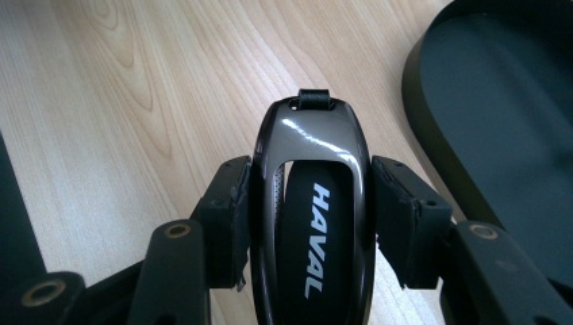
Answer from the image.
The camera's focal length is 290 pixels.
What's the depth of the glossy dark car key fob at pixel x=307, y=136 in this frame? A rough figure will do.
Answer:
I'd say 3 inches.
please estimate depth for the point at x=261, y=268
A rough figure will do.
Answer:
Its depth is about 3 inches.
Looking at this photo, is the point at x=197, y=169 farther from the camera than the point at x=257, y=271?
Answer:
yes
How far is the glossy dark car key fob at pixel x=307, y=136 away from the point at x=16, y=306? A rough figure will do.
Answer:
Best guess: 3 inches.
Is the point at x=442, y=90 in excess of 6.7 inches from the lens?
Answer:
yes
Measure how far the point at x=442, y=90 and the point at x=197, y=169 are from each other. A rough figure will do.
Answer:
About 8 inches, straight-line.
